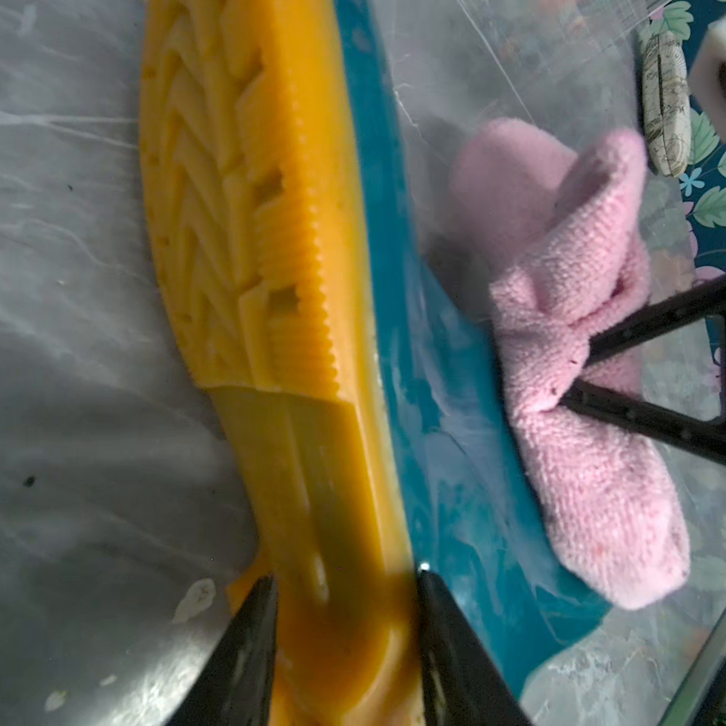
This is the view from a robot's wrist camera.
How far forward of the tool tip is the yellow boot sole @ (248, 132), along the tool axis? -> 0.8 in
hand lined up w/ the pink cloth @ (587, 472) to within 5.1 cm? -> no
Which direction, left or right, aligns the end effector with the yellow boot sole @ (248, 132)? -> left
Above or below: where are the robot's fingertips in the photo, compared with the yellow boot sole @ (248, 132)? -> below
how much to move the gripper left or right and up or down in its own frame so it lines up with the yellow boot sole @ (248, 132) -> 0.7 in to the left, 3.5 in up
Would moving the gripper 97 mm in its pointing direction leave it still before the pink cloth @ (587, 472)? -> no
